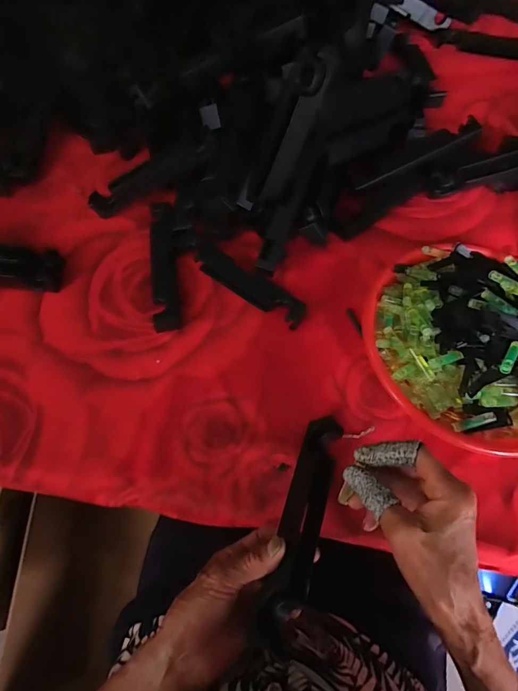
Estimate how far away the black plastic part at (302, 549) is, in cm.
33.1
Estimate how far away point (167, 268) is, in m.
0.48
